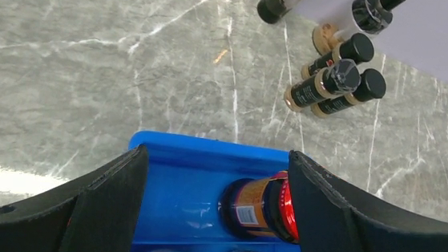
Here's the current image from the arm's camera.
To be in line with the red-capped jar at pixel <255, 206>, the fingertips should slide 2.9 cm to the right.
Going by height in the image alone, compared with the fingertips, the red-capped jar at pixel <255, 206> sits lower.
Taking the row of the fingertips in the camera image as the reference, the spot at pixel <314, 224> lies below it.
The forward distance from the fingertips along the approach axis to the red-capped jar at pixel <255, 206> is 4.2 cm.
